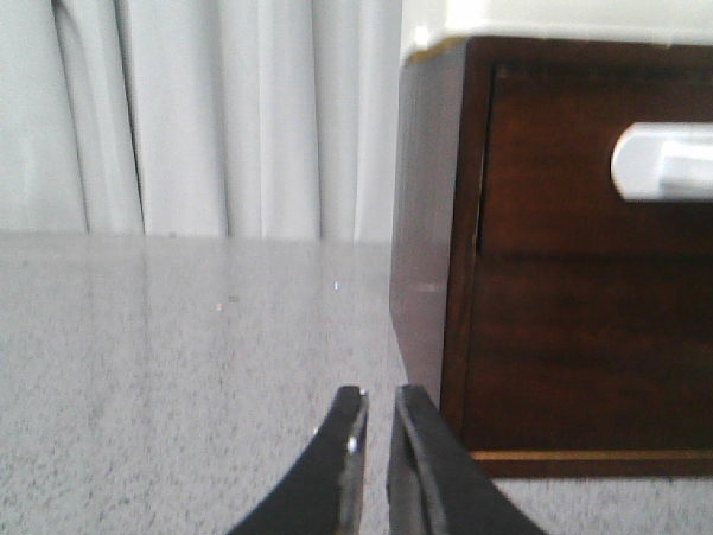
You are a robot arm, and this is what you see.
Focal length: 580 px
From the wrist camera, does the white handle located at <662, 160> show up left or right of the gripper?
right
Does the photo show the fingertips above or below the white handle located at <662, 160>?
below
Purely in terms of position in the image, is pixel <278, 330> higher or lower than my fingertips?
higher
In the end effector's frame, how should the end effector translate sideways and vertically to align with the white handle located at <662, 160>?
right by 12.4 cm, up by 2.3 cm
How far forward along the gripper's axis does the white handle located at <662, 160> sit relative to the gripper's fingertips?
15.3 cm
